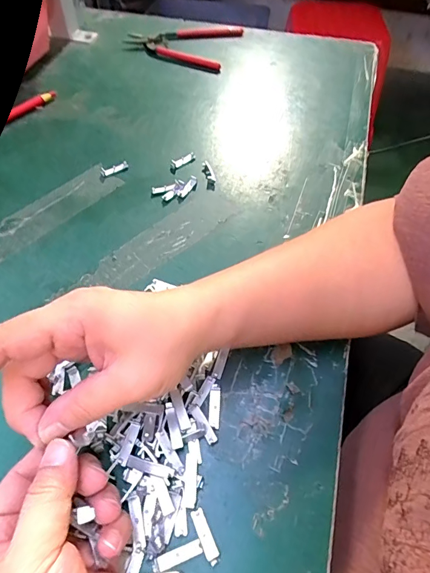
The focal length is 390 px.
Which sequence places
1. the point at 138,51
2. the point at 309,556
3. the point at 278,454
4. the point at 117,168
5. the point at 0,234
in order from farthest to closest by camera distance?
the point at 138,51, the point at 117,168, the point at 0,234, the point at 278,454, the point at 309,556

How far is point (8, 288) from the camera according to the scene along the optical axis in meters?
0.332

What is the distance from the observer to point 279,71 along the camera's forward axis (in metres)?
0.530

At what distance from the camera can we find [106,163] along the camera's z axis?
418mm

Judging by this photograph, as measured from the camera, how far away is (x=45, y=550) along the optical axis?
0.164m

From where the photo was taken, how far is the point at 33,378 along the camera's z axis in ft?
0.661

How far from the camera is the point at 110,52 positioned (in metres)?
0.547

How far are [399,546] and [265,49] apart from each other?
60.1cm

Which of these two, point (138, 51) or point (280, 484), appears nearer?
point (280, 484)

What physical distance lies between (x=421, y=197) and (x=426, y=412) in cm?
14.1

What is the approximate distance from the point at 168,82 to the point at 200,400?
16.30 inches

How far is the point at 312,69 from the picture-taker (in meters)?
0.534

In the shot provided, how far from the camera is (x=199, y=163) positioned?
0.412 m

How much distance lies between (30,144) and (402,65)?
2.216m

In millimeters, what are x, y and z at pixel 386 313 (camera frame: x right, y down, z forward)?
(118, 19, 270)

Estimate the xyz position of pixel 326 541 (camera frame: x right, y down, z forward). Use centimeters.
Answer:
(6.5, 14.8, 22.8)

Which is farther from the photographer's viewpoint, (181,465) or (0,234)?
(0,234)

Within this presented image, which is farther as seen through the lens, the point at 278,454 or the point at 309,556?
the point at 278,454

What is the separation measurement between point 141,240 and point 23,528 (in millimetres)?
238

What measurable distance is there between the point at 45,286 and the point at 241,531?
0.238 m

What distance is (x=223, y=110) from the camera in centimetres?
47.8

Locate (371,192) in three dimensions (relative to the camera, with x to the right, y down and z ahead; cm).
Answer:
(66.3, -39.9, 166.7)

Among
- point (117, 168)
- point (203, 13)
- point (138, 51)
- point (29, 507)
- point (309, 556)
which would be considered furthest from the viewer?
point (203, 13)
